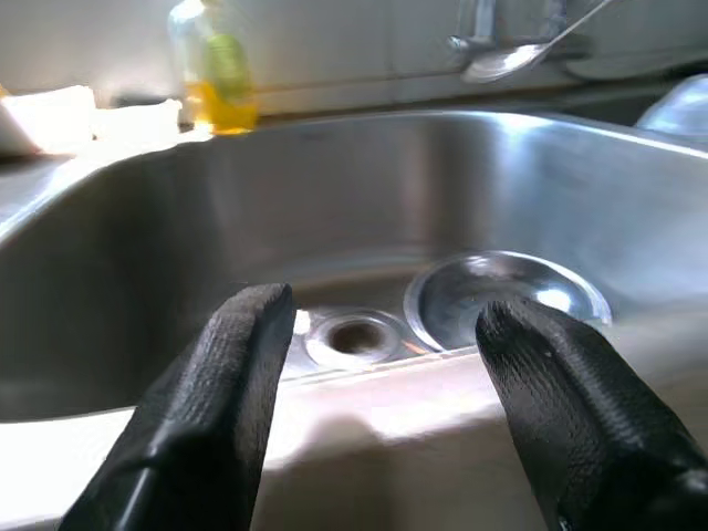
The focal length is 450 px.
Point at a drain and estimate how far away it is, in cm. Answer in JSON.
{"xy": [355, 340], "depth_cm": 49.2}
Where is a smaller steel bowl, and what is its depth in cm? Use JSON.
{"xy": [446, 298], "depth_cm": 43.7}
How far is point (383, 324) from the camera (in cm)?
50.5
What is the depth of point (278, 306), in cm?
9.5
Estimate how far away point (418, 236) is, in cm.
56.8
